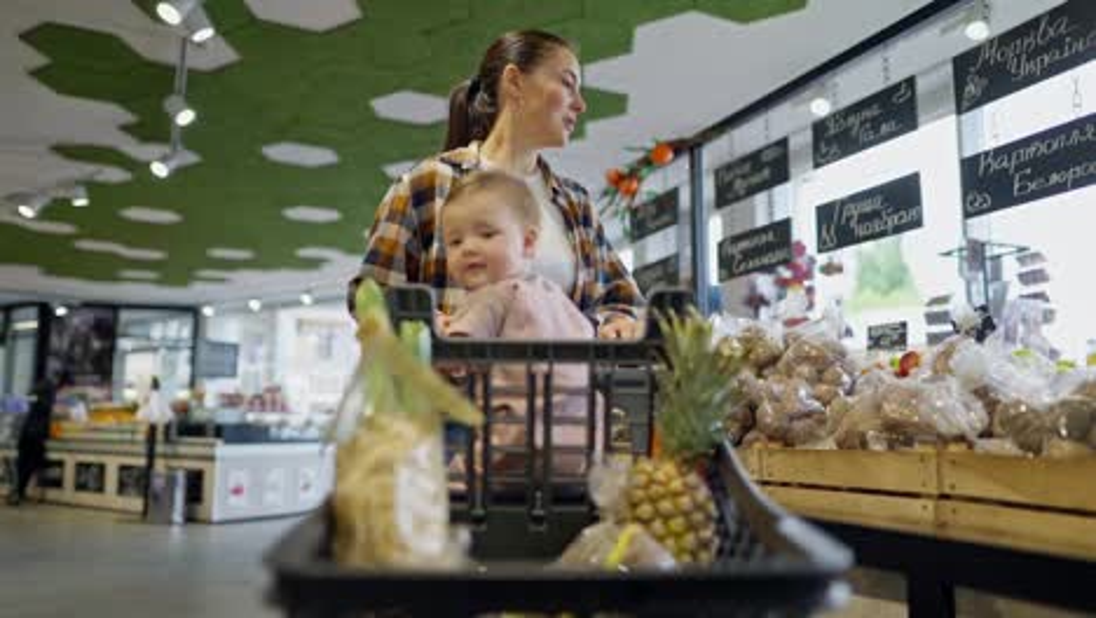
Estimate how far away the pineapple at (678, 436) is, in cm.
86.3
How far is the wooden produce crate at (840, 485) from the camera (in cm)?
160.1
